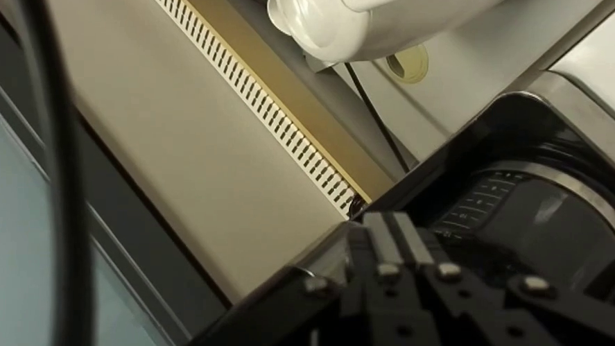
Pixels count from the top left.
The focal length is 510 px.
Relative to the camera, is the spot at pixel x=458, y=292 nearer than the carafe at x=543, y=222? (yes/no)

Yes.

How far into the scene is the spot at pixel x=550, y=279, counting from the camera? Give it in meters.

0.316 meters.

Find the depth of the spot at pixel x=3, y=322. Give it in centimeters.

65.5 centimeters.

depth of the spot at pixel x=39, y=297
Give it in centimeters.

67.9 centimeters.

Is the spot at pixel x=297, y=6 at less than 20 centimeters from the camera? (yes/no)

No.

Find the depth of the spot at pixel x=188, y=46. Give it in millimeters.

777 millimeters.

